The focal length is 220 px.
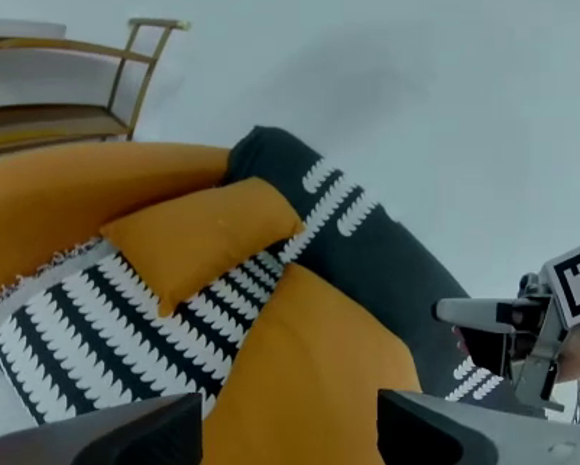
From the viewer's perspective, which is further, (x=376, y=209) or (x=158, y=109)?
(x=158, y=109)

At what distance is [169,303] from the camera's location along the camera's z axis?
0.28 meters

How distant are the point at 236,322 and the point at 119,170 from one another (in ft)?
1.05

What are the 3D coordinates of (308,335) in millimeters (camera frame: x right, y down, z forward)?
(27, 146, 287)

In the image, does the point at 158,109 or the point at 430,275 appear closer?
the point at 430,275

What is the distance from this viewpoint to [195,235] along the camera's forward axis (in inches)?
13.00

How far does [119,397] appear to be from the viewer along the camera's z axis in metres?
0.18

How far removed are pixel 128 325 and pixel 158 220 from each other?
164mm

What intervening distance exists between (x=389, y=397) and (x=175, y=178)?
1.527ft

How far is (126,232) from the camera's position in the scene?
0.30 metres

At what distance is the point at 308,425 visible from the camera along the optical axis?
185 millimetres

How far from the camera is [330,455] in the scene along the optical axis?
16.2 cm

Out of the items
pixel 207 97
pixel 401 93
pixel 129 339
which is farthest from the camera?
pixel 207 97

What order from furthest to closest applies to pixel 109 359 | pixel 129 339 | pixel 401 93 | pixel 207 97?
1. pixel 207 97
2. pixel 401 93
3. pixel 129 339
4. pixel 109 359

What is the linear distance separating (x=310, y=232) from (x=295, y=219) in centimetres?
5.0

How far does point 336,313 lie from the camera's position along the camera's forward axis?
353 mm

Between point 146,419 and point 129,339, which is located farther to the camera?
point 129,339

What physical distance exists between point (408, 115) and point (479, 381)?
30.84 inches

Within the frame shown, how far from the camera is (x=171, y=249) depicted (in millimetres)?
300

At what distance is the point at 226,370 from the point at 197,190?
38.0 centimetres

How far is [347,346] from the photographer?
301 mm

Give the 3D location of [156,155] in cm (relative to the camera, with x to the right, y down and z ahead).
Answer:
(-24.2, -14.9, 37.4)

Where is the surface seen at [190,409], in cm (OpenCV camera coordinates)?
(-4.6, 7.6, 7.2)
